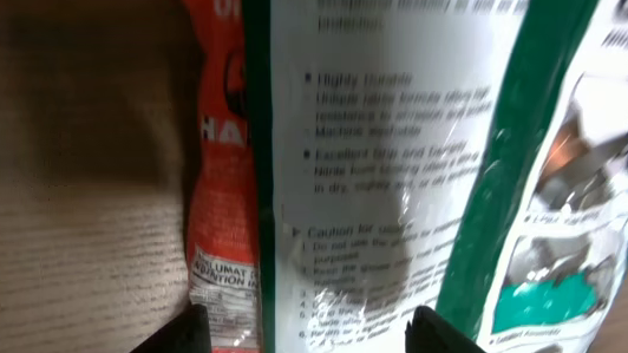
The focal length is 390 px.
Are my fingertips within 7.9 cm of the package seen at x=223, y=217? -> Yep
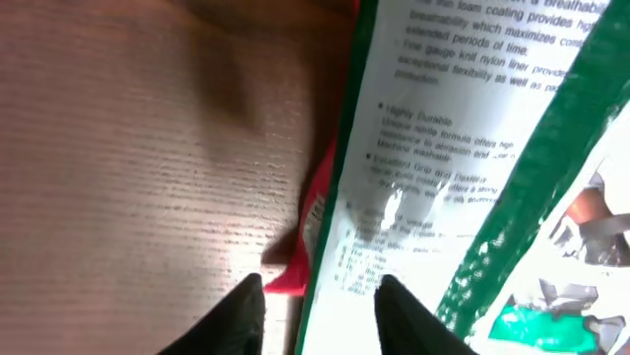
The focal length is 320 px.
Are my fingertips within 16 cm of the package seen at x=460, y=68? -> Yep
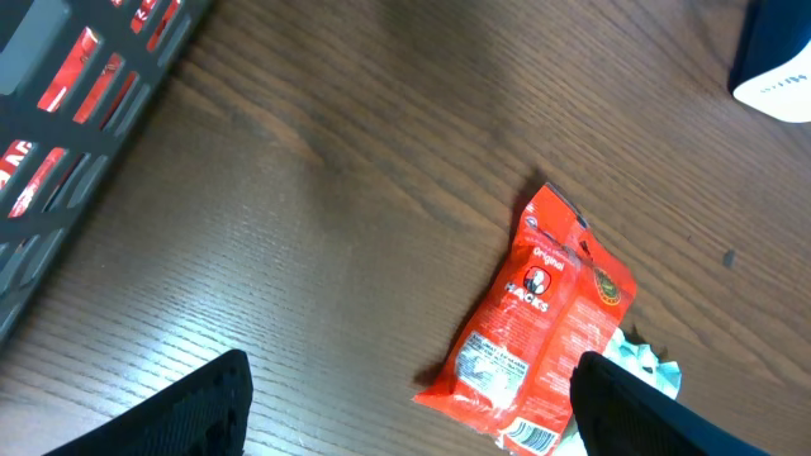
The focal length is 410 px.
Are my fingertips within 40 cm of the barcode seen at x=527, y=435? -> Yep
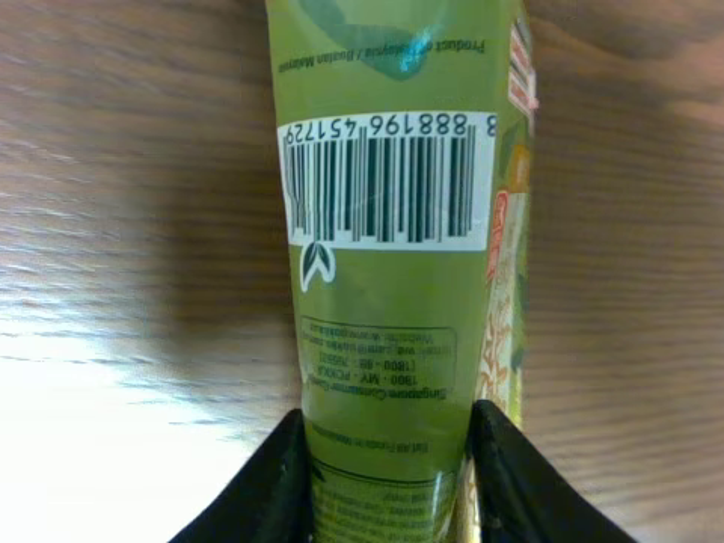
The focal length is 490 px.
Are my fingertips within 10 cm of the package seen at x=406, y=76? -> Yep
